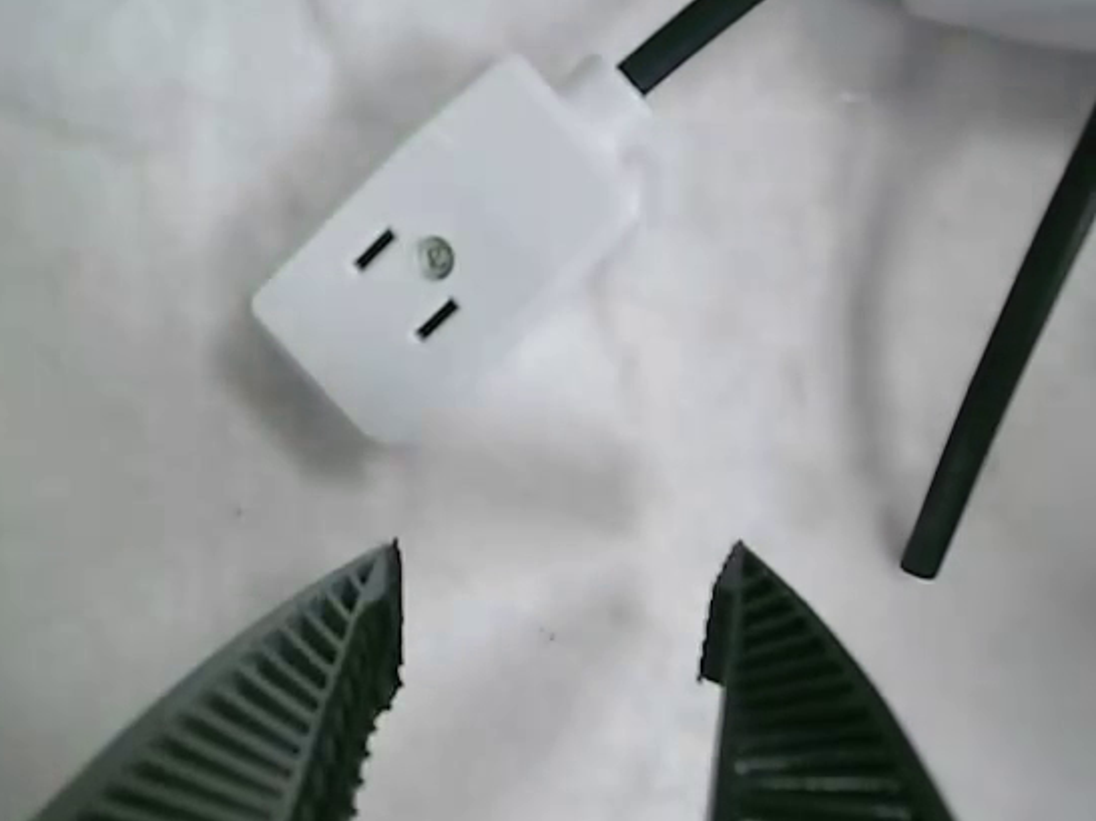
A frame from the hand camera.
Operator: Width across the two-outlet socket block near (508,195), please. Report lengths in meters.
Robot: I'd put it at 0.024 meters.
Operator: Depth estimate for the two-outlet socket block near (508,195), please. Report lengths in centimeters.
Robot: 10.1 centimeters or so.
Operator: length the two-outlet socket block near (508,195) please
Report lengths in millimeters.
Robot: 48 millimeters.
